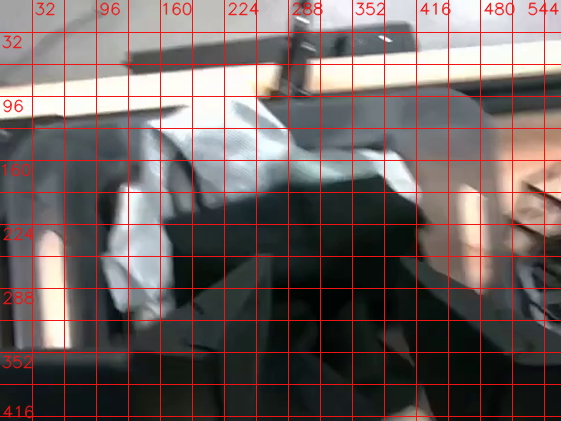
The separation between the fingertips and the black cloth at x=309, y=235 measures five centimetres.
